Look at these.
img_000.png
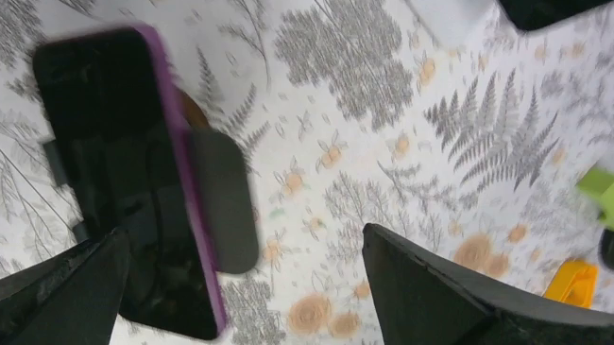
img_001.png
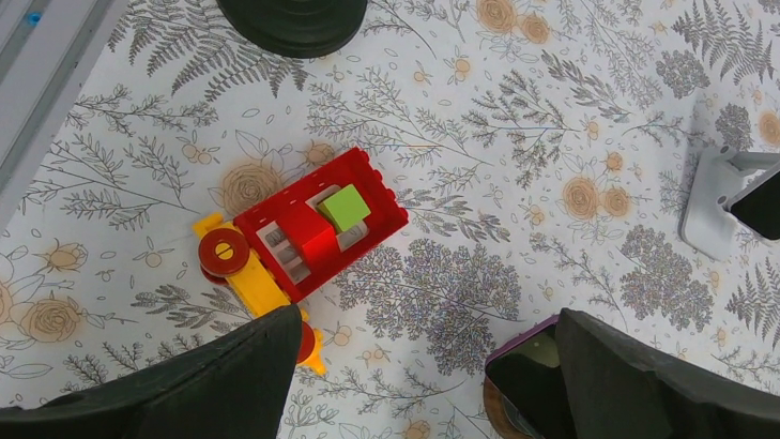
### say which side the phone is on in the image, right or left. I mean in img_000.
left

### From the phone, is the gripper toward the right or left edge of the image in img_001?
left

